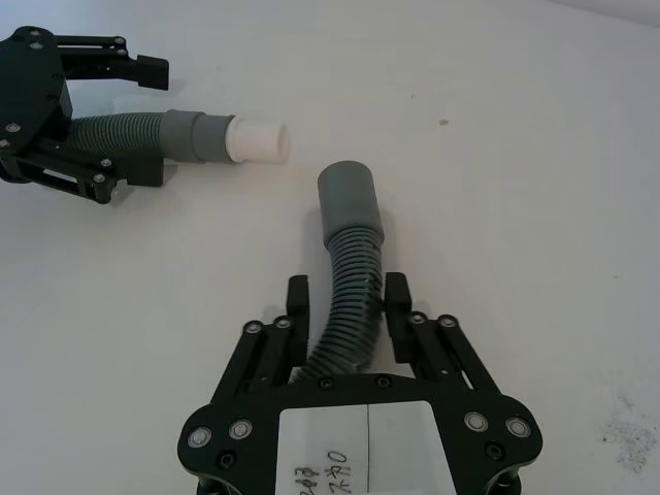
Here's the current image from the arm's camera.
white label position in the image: (356,444)
